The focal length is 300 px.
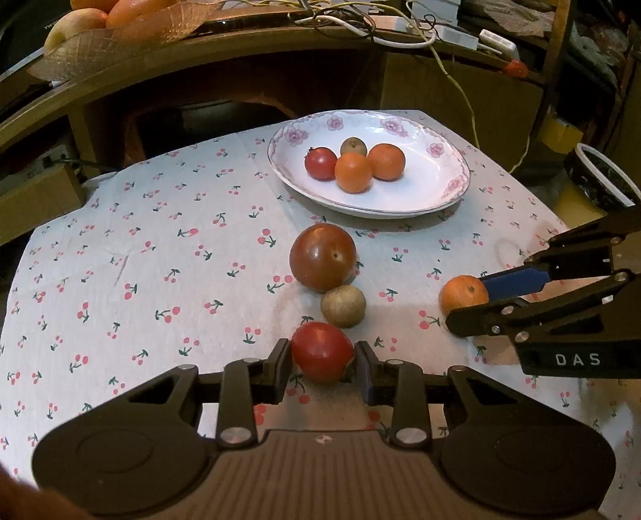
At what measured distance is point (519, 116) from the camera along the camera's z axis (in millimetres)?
475

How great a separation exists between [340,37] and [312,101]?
0.150 m

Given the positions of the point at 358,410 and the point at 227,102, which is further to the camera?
the point at 227,102

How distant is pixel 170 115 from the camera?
13.43 inches

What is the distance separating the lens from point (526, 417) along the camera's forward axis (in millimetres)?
56

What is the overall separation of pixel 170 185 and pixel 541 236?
1.244 feet

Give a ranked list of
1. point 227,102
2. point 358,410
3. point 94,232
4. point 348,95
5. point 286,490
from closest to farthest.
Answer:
point 286,490
point 358,410
point 94,232
point 227,102
point 348,95

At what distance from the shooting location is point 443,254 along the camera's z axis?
8.57 inches

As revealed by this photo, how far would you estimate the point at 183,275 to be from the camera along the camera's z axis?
0.659 ft

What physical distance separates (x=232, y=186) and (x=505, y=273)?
0.793ft

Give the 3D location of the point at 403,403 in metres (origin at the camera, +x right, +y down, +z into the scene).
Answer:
(0.022, 0.035, 0.076)

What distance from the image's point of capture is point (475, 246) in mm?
224

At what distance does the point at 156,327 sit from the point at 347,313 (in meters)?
0.125

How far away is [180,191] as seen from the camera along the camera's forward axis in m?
0.263

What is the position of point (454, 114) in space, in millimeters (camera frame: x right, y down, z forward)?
(229, -283, 427)

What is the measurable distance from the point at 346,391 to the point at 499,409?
0.104 metres

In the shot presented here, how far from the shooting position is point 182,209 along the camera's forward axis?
9.61 inches

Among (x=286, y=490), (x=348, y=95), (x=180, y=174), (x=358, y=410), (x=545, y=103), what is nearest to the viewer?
(x=286, y=490)

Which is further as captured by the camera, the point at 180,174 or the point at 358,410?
the point at 180,174

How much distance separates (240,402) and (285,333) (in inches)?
4.06

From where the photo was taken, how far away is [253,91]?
13.33 inches

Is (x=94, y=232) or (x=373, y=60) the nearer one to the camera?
(x=94, y=232)

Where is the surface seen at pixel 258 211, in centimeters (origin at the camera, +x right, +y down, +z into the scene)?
(-5.5, -5.5, 24.4)
